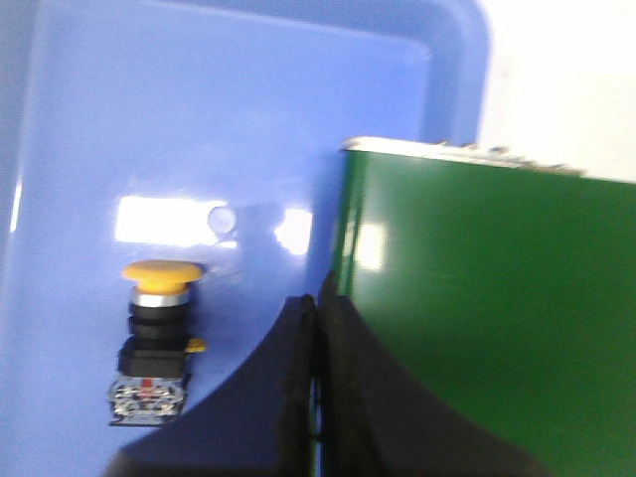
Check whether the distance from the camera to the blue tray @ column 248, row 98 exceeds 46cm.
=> No
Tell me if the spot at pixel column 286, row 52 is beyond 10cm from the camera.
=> Yes
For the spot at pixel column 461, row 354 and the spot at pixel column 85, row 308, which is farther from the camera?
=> The spot at pixel column 85, row 308
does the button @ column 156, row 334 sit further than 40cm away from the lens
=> No
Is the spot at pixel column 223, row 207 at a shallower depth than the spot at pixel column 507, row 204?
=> No
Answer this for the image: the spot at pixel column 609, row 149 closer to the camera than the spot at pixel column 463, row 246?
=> No
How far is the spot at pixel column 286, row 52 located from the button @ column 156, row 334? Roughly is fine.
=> Approximately 16cm
